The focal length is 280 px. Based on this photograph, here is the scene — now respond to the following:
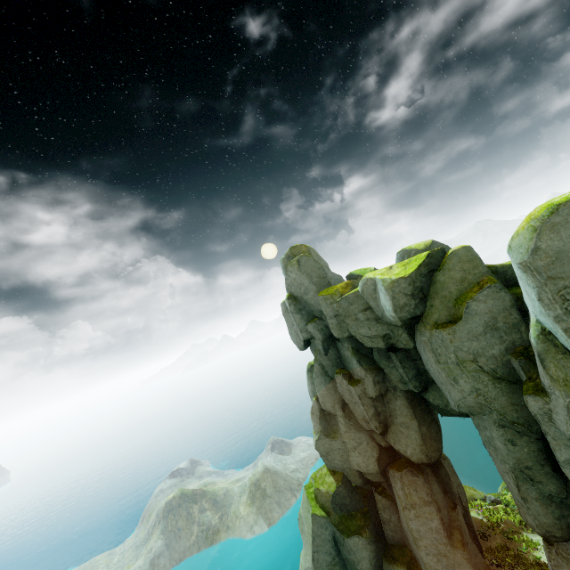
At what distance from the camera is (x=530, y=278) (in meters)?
6.13

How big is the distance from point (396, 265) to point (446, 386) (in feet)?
15.4

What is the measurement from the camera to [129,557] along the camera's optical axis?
4544 cm

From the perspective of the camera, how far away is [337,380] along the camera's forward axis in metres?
15.6

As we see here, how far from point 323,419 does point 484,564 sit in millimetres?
9543

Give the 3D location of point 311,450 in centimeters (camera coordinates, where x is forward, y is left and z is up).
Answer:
(5647, -521, -3273)

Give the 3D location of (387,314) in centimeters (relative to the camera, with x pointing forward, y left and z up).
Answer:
(1057, -382, -111)

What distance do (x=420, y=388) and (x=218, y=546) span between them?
47.5 m

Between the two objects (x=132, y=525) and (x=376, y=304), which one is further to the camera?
(x=132, y=525)

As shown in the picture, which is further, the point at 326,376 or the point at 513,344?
the point at 326,376

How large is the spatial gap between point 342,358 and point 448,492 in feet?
28.1

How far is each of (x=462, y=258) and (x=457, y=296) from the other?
1.40m

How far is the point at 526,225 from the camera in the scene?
6164 mm

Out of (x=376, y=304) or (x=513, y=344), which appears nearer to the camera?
(x=513, y=344)

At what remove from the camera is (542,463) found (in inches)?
316

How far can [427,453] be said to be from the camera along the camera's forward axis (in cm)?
1363

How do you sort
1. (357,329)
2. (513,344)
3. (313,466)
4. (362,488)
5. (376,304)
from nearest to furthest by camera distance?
(513,344)
(376,304)
(357,329)
(362,488)
(313,466)

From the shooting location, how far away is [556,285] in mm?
5832

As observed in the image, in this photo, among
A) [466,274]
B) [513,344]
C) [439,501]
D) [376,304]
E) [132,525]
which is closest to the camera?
[513,344]

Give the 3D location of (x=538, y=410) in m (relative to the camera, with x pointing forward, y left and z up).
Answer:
(6.95, -6.17, -3.05)

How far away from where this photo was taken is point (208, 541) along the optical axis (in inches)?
1666

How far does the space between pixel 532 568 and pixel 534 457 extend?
11792 mm

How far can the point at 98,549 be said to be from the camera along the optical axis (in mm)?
69938
